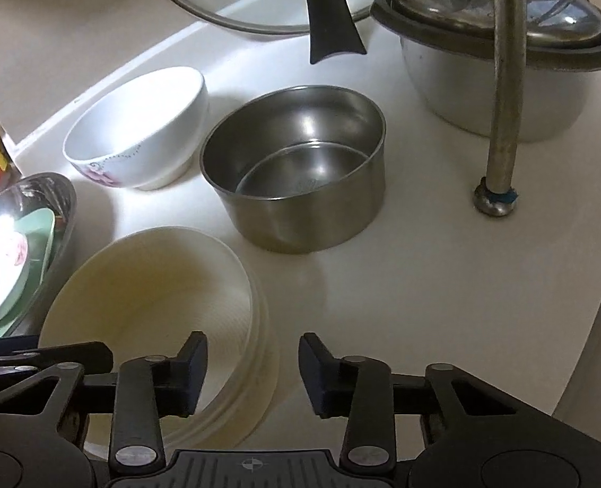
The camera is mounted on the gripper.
> Estimate depth: the spot at pixel 455,134. (Unit: centimetres) Return JSON.
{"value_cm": 27.3}
> How far does the spot at pixel 403,350 lie from the point of view of this shot (centimetres)? Return JSON.
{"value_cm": 18.4}
> What depth does the camera see the spot at pixel 72,88 at (centimetres)? Return JSON.
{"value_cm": 33.3}
> I'm trying to figure out if the spot at pixel 416,192 or the spot at pixel 217,117 is closer to the camera. Which? Return JSON.
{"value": "spot at pixel 416,192"}
> Please tell me the depth of the spot at pixel 447,91 as seen from the camera. (Unit: centimetres) Return JSON.
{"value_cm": 25.1}
